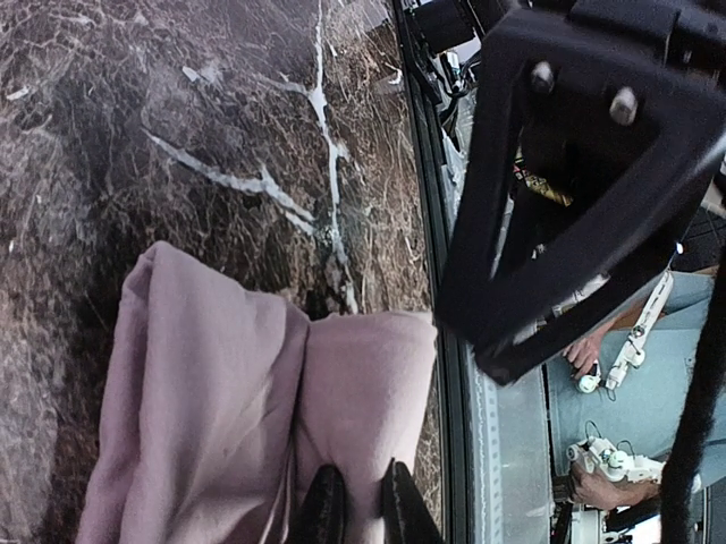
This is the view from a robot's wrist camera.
The point at (270, 407) and the point at (551, 62) differ in depth, and the closer of them is the point at (551, 62).
Of the two, the point at (571, 281) and the point at (220, 219), the farther is the point at (220, 219).
Of the point at (568, 526) and the point at (321, 179), nearest the camera position is the point at (321, 179).
The distance between the lens and the point at (380, 153) is 8.5 inches.
The straight-line distance between the point at (571, 281) and the point at (568, 526) is 34.2 inches.
